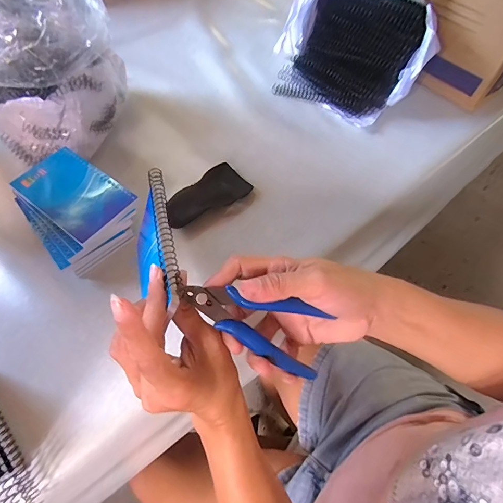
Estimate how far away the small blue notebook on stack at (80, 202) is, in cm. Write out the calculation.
Edges: (37, 163), (110, 222)
Physical size ≈ 10.8 cm
Size in pixels = √((110 - 37)² + (222 - 163)²) = 94 px
Focal length ≈ 360 px
Distance from the camera = focal length · physical size / size in pixels = 360 · 10.8 / 94 = 41.4 cm
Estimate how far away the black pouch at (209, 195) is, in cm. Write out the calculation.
Edges: (169, 225), (250, 183)
Physical size ≈ 11.9 cm
Size in pixels = √((250 - 169)² + (225 - 183)²) = 91 px
Distance from the camera = focal length · physical size / size in pixels = 360 · 11.9 / 91 = 47.1 cm
